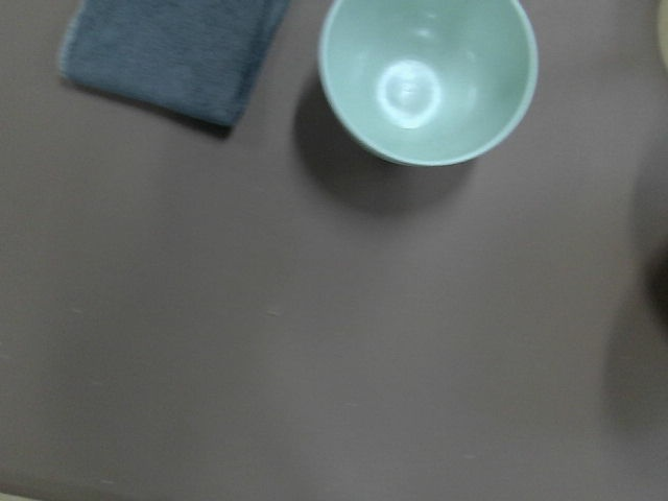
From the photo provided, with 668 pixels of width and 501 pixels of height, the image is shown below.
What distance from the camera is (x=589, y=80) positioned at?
0.360m

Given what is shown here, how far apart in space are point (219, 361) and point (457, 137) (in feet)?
0.724

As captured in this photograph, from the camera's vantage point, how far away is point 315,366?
33.1 centimetres

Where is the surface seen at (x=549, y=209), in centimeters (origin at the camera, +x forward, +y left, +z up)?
(35.1, -15.6, 2.9)

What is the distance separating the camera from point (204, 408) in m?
0.324

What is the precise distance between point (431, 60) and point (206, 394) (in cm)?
28.0

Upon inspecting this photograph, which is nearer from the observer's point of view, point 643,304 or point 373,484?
point 373,484

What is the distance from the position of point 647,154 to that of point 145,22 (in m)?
0.373

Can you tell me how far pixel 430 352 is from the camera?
338 mm

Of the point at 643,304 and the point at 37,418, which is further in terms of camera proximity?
the point at 643,304

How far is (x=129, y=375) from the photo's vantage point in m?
0.321

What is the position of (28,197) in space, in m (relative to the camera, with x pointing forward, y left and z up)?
(0.321, 0.205, 0.034)

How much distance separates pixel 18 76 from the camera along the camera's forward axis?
0.325m

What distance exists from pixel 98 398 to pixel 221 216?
0.145 meters

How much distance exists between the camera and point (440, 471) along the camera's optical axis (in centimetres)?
33.3

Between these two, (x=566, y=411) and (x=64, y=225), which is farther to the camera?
(x=566, y=411)

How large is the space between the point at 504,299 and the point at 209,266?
8.21 inches

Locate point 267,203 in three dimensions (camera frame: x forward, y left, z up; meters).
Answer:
(0.335, 0.047, 0.032)

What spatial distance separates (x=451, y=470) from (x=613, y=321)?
15.8 centimetres

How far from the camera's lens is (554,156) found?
1.161 feet

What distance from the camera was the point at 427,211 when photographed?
344 mm
